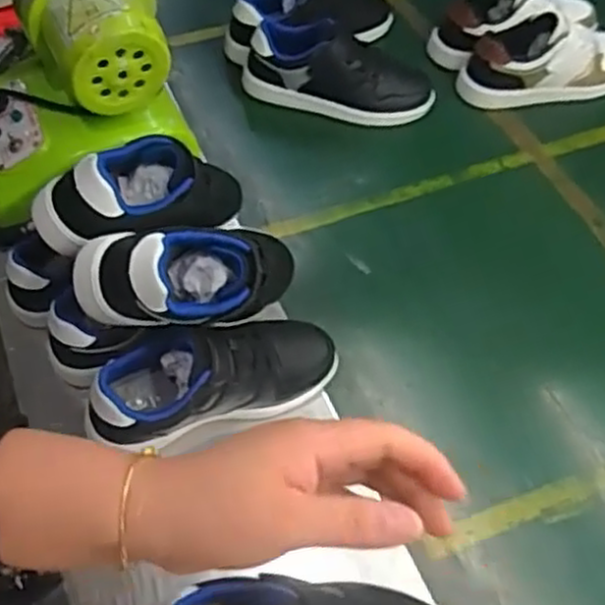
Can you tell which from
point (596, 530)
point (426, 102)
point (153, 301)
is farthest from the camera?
point (426, 102)

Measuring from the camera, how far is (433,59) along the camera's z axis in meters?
0.993

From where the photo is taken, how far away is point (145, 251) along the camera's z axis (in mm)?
516

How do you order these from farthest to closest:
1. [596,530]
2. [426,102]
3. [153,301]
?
[426,102] → [596,530] → [153,301]

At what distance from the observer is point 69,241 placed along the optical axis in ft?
1.890

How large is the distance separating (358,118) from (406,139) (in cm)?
6.1

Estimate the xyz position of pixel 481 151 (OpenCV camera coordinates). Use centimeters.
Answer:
(20.1, -18.0, 91.4)

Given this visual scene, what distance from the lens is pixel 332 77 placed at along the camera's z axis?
881mm

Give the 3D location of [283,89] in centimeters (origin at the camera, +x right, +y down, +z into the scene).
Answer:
(-2.8, -25.9, 89.6)

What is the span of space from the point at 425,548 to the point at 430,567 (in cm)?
1.5

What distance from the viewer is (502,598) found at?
2.148ft

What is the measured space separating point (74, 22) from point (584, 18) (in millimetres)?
691

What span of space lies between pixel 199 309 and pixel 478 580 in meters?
0.321

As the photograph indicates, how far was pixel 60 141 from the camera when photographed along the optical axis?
2.270 ft

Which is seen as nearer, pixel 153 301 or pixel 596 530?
pixel 153 301

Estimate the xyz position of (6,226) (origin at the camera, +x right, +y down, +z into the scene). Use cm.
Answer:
(-29.8, -7.7, 70.3)

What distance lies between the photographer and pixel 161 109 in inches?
27.85

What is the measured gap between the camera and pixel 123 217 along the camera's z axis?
56.5 cm

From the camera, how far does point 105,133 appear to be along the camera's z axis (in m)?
0.692

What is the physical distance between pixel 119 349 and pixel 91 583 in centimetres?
18.3

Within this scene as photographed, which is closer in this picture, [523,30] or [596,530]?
[596,530]

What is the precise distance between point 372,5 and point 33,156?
512 millimetres
